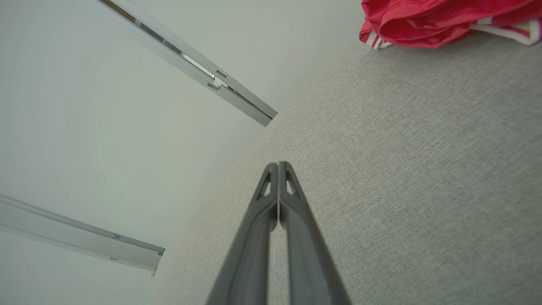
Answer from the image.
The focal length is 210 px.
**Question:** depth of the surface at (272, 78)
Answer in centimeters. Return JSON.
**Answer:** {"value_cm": 69.5}

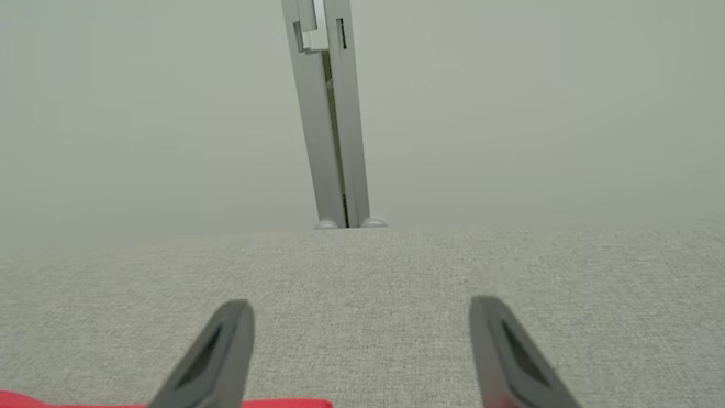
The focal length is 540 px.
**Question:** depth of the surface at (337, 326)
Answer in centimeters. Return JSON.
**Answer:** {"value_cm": 31.6}

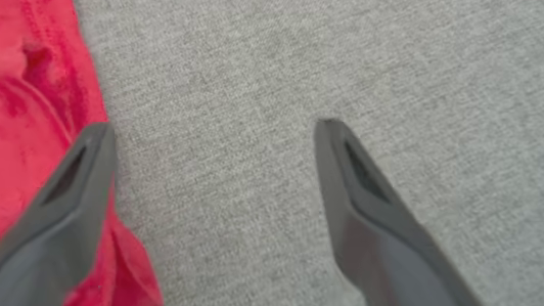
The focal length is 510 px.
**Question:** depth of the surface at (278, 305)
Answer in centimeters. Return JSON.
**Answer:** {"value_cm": 13.3}

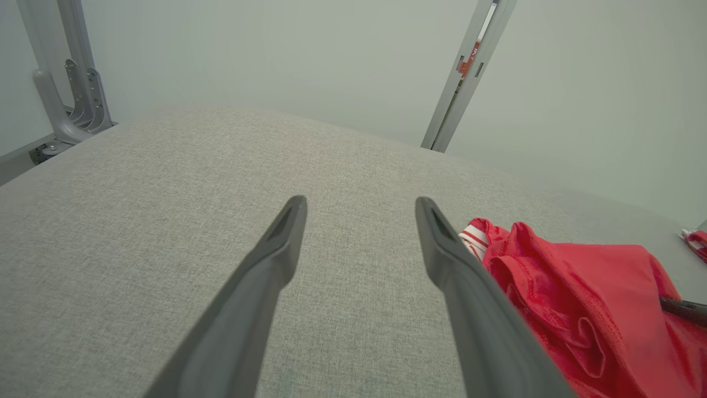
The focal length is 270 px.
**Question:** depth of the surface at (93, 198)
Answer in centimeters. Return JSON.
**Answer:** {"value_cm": 22.6}

